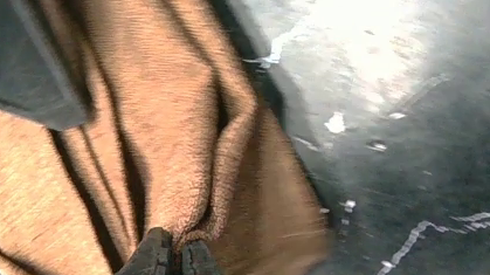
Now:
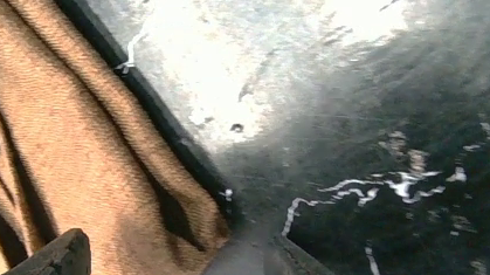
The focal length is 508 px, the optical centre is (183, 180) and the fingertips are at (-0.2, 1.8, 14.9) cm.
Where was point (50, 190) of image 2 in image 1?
[153, 171]
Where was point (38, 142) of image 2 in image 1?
[147, 122]
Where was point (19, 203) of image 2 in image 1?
[116, 178]
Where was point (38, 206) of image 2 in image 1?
[137, 185]
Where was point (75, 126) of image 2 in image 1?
[198, 117]
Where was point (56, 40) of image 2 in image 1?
[197, 28]
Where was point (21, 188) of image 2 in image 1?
[124, 165]
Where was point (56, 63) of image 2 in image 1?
[195, 53]
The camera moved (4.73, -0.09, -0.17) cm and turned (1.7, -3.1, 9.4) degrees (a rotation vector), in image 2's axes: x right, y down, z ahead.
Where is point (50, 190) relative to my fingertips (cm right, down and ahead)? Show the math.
Match in image 1: (153, 171)
Lens distortion: small
Corrected for the turn = (153, 171) rotated by (-1.7, 3.1, -9.4) degrees = (181, 189)
Shift in x = 181 - 50 = 131 px
Pixels from centre = 181 - 183 = -2 px
Depth = (focal length · move right - pixels from centre · move ahead) / shift = (508 · 4.73 - (-2) · (-0.17)) / 131 = (2402.84 - 0.34) / 131 = 2402.5 / 131 = 18.3 cm
Right of the camera = (x - centre x) · depth / focal length = (50 - 183) · 18.3 / 508 = -4.8 cm
Down from the camera = (y - centre y) · depth / focal length = (190 - 180) · 18.3 / 508 = 0.4 cm
Offset = (right, down, depth) - fingertips = (-4.8, 0.4, 18.3) - (-0.2, 1.8, 14.9) = (-4.6, -1.4, 3.4) cm
Between the fingers? no
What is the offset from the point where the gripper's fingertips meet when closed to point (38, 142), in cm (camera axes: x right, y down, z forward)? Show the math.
Match in image 1: (147, 122)
Lens distortion: small
Corrected for the turn = (147, 122) rotated by (-1.7, 3.1, -9.4) degrees = (167, 142)
Shift in x = 167 - 38 = 129 px
Pixels from centre = 167 - 183 = -16 px
Depth = (focal length · move right - pixels from centre · move ahead) / shift = (508 · 4.73 - (-16) · (-0.17)) / 129 = (2402.84 - 2.72) / 129 = 2400.12 / 129 = 18.6 cm
Right of the camera = (x - centre x) · depth / focal length = (38 - 183) · 18.6 / 508 = -5.3 cm
Down from the camera = (y - centre y) · depth / focal length = (142 - 180) · 18.6 / 508 = -1.4 cm
Offset = (right, down, depth) - fingertips = (-5.3, -1.4, 18.6) - (-0.2, 1.8, 14.9) = (-5.1, -3.2, 3.7) cm
Between the fingers? no
